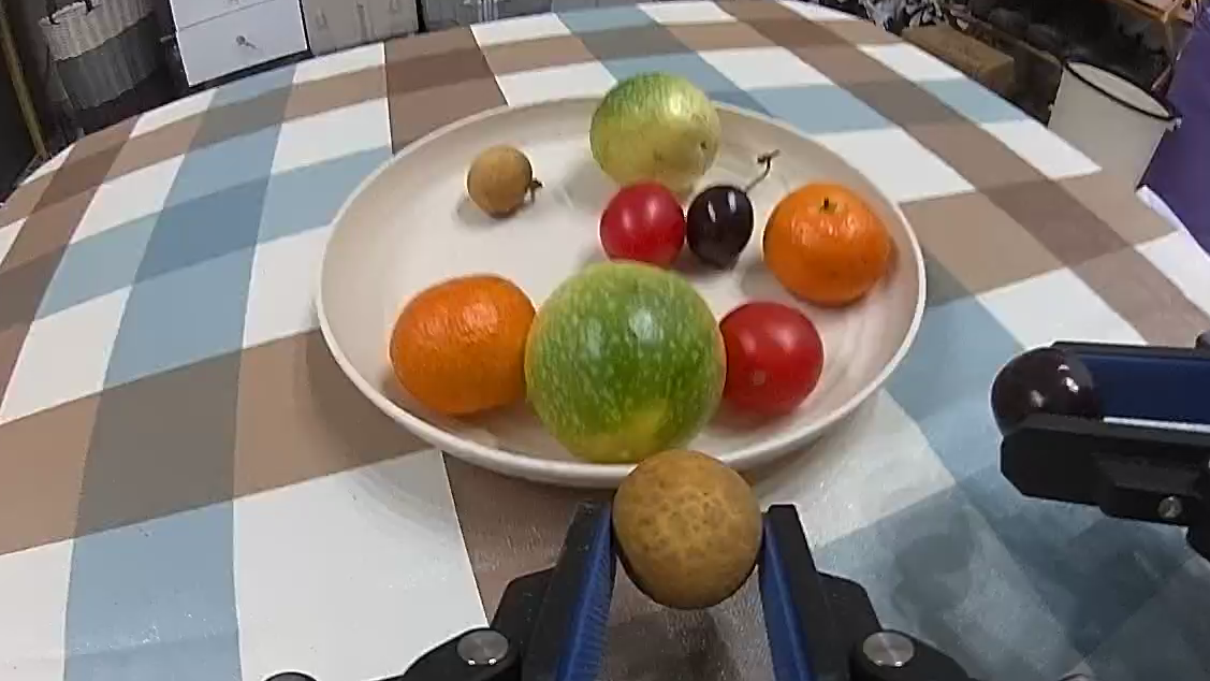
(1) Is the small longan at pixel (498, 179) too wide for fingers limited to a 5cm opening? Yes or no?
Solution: no
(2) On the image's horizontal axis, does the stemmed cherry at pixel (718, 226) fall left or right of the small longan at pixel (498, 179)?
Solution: right
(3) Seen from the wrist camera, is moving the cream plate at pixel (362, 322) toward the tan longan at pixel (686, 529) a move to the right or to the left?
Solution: right
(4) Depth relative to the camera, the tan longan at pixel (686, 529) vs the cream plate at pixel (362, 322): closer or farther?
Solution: closer
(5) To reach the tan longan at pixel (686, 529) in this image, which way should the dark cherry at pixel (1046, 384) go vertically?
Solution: down
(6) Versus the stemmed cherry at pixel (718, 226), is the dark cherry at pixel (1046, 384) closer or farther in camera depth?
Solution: closer
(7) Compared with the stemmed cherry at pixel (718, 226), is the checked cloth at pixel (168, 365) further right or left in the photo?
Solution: left
